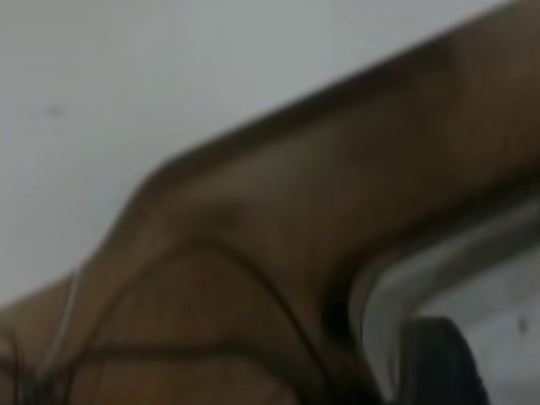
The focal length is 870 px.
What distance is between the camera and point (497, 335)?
710 mm

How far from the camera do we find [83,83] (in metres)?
0.357

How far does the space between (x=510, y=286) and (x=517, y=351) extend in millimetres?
51

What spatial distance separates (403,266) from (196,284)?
0.439 metres

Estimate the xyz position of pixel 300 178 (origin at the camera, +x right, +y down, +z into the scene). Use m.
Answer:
(0.043, -0.035, 1.253)

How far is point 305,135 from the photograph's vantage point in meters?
1.250

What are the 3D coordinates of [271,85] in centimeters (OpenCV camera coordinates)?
(0.1, -4.8, 35.8)

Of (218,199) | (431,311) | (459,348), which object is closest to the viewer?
(459,348)

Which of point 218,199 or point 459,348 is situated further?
point 218,199

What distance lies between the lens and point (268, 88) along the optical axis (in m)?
0.358

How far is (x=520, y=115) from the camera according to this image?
4.130ft

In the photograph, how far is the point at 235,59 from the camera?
1.174 ft

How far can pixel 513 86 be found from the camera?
4.118 feet

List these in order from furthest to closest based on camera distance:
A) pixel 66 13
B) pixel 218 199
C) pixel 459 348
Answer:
pixel 218 199, pixel 66 13, pixel 459 348

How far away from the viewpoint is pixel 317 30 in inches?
14.12

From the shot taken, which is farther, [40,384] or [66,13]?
[40,384]

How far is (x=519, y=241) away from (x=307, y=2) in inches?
21.96

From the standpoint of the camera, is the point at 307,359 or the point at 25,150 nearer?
the point at 25,150

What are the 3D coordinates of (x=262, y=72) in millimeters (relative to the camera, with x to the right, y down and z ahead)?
(-3, -54, 358)

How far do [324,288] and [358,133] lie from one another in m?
0.227

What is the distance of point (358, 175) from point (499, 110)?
22.1cm

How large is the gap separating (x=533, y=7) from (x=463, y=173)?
25.5 cm

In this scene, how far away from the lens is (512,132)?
4.134 ft
